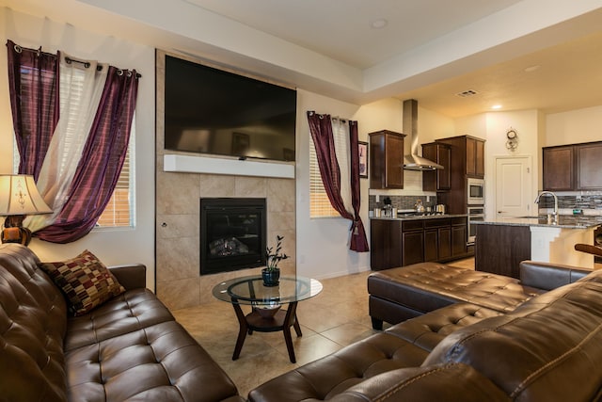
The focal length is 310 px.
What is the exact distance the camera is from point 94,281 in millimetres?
2219

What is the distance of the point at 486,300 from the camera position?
221 cm

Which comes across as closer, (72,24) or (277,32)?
(72,24)

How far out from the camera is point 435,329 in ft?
5.87

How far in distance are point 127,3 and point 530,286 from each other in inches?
168

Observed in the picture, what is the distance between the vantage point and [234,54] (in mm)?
3535

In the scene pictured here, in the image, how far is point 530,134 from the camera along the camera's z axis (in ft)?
22.1

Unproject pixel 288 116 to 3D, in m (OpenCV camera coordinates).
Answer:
(-0.18, -1.19, 4.40)

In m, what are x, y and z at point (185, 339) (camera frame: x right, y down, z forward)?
(-0.60, 0.72, 1.64)

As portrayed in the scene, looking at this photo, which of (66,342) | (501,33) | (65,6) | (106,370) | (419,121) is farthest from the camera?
(419,121)

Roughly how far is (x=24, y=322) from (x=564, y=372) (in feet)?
5.83

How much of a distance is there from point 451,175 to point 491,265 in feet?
9.41

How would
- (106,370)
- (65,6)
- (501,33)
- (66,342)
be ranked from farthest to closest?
(501,33) > (65,6) > (66,342) > (106,370)

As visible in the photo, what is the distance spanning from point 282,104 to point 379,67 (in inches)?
59.9

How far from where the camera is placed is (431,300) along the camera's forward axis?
2342 mm

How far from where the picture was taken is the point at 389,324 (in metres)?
2.94

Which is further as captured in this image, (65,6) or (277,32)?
(277,32)

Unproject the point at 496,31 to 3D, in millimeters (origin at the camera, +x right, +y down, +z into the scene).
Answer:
(2050, -1778, 3291)

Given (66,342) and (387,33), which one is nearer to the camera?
(66,342)

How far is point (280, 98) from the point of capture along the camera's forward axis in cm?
431

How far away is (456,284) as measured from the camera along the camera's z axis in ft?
8.55

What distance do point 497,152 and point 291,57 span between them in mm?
5386

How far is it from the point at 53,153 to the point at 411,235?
475cm
